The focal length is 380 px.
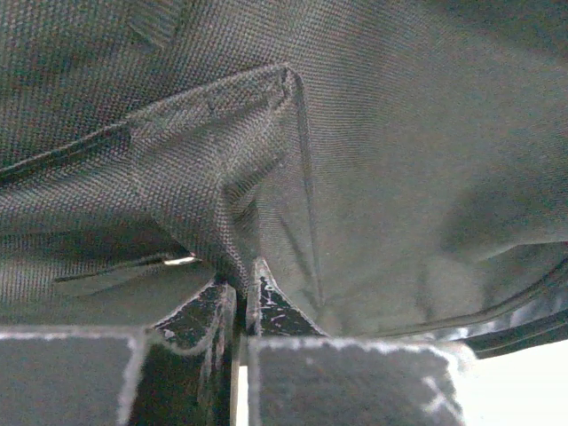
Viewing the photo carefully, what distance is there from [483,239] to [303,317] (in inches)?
5.61

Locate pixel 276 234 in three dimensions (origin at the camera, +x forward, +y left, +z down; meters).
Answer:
(0.139, 0.003, 0.008)

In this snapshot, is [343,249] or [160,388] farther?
[343,249]

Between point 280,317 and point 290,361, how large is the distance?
53mm

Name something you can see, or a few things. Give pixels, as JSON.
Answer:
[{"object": "student bag", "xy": [386, 133]}]

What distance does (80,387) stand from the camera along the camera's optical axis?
30 mm

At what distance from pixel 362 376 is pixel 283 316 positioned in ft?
0.177

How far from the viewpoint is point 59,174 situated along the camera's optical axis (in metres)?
0.096

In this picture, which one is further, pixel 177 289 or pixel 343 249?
pixel 343 249

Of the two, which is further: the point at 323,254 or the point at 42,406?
the point at 323,254

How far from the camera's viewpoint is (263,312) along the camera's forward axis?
0.087 metres

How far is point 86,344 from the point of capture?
0.032 metres

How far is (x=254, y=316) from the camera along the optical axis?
87 mm

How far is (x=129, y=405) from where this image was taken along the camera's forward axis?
30 mm

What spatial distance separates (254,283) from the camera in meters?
0.108

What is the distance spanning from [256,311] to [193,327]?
0.017 m

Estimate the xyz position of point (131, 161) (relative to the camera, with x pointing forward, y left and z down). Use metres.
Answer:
(0.098, 0.040, -0.014)

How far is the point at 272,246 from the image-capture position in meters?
0.139
